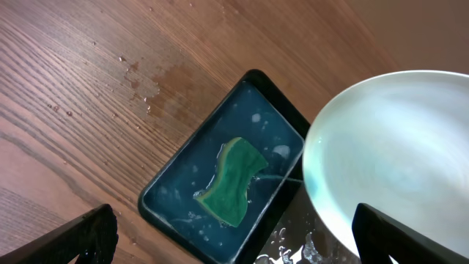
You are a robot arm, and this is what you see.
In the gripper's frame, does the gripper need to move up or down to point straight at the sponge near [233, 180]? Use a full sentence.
For pointing at the sponge near [233, 180], the required vertical shift in gripper coordinates is down.
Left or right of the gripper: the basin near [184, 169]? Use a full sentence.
To grasp the basin near [184, 169], the jaws have to slide left.
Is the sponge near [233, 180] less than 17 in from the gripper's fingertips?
Yep.
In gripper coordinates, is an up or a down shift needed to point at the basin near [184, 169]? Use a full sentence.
In the gripper frame, pointing straight at the basin near [184, 169] requires the gripper to move down.
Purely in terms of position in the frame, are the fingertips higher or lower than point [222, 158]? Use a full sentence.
The fingertips are lower in the frame.
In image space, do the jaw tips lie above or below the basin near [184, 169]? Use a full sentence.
In the image, the jaw tips are below the basin near [184, 169].
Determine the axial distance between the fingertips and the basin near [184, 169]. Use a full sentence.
Moving straight along its axis, the tool tip reaches the level of the basin near [184, 169] after 21.5 cm.
